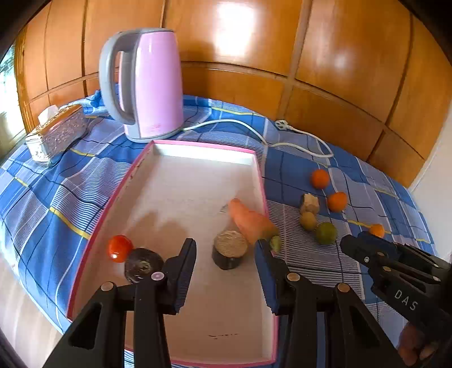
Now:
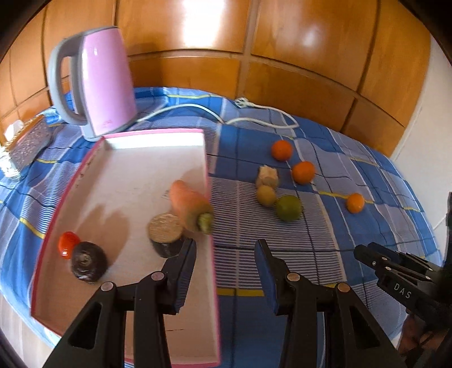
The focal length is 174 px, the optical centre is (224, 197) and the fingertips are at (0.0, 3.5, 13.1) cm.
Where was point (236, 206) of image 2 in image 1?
[283, 228]
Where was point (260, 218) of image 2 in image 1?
[302, 240]
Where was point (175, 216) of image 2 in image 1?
[238, 233]
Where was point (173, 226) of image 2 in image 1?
[238, 242]
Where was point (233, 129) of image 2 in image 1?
[278, 153]
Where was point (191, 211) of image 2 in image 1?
[263, 232]
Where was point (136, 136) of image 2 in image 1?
[189, 147]
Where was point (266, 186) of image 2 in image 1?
[309, 213]
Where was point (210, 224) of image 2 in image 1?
[279, 245]
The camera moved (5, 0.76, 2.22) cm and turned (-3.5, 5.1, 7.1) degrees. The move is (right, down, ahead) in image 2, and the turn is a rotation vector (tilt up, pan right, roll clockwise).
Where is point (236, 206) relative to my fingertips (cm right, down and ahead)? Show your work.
Match in image 1: (283, 228)
Lens distortion: too large to triangulate
Depth by eye ≈ 21.4 cm
Right of the camera ≈ 1.6 cm
Down from the camera ≈ 1.2 cm
From the fingertips = (right, down, depth) - fingertips = (1.6, 1.2, 21.4) - (0.0, 3.5, 13.1) = (1.6, -2.3, 8.3) cm
Is that point where the fingertips would close? no
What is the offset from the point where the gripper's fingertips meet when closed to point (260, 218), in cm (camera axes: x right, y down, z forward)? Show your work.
Match in image 1: (302, 240)
Lens distortion: too large to triangulate
Depth by eye ≈ 20.6 cm
Right of the camera ≈ 4.4 cm
Down from the camera ≈ 2.6 cm
From the fingertips = (right, down, depth) - fingertips = (4.4, 2.6, 20.6) - (0.0, 3.5, 13.1) = (4.4, -0.9, 7.5) cm
Is that point where the fingertips would close? no
